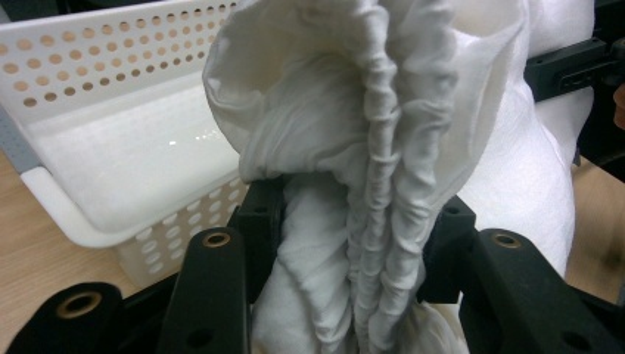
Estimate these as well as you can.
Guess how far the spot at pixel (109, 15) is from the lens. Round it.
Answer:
Maybe 11 inches.
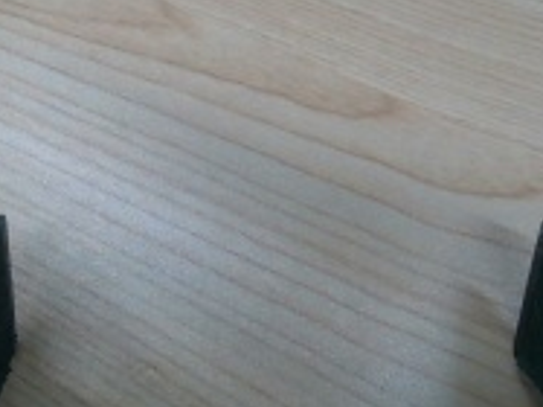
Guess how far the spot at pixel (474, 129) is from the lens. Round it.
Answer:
Maybe 5 inches.
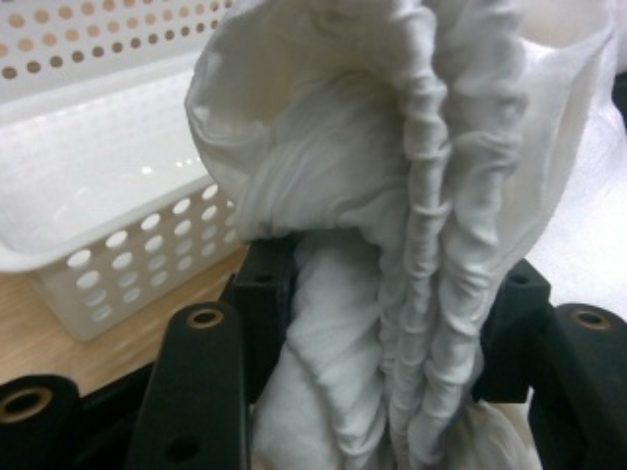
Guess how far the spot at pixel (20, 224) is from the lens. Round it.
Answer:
Maybe 10 inches.
